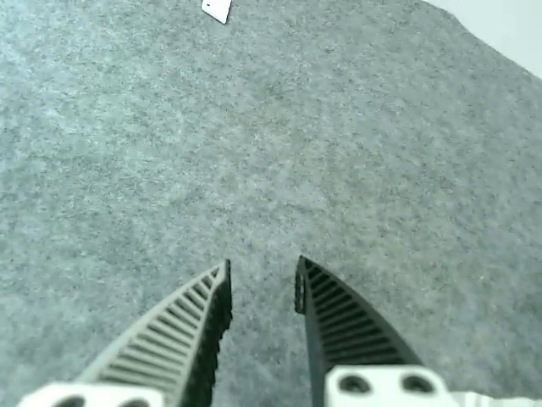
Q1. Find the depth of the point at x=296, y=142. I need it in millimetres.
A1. approx. 244 millimetres

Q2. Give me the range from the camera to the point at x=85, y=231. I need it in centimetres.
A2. approx. 18.9 centimetres

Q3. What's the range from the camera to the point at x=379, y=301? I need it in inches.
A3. approx. 8.3 inches

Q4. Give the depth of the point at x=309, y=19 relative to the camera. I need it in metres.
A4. approx. 0.297 metres

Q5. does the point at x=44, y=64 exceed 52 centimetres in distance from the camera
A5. no

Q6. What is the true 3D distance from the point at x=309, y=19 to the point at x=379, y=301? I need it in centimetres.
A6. approx. 21.6 centimetres

